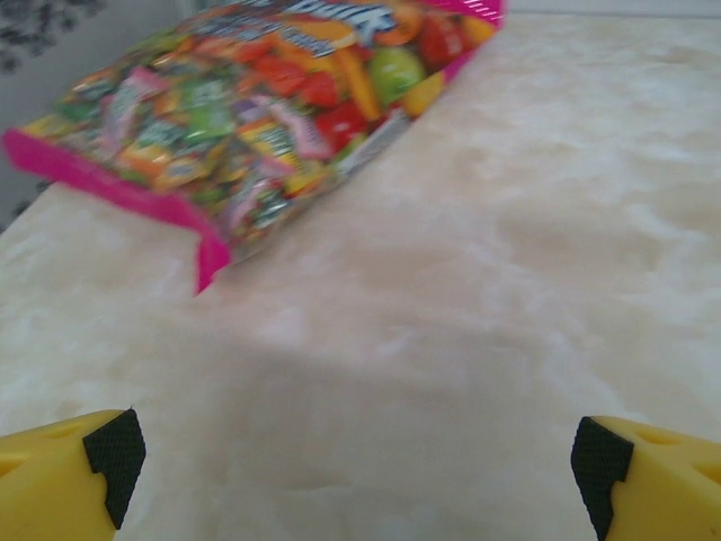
Operator: Could you check if the pink candy bag at pixel (259, 102) is closer to the camera than 5.8 inches? (yes/no)
Robot: No
Operator: distance the surface at (612, 470) and the pink candy bag at pixel (259, 102)
Robot: About 8.1 inches
Operator: What's the camera's distance to the surface at (566, 126)?
Robot: About 10.1 inches
Operator: Which has the larger depth value, the surface at (612, 470) or the surface at (383, 251)?
Robot: The surface at (383, 251)
Operator: How long would a straight line from the surface at (383, 251) to the surface at (355, 234) be?
Robot: About 0.7 inches
Operator: Determine the additional camera distance of the surface at (355, 234) over the surface at (56, 461).
Robot: About 6.0 inches
